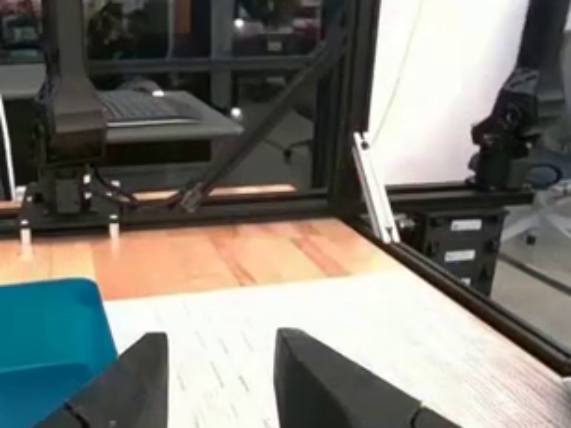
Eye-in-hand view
The range from the camera to the point at 272,335 is 21.2 in.
The point at 428,233 sits 36.4 in from the camera.
Comparing the point at 84,136 and the point at 51,404, the smaller distance from the camera belongs to the point at 51,404.
The point at 335,108 and the point at 272,335 sit about 16.7 in from each other.
The distance from the camera to the point at 108,283 is 24.7 in.
In camera coordinates, the point at 443,140 has a depth of 38.4 in.
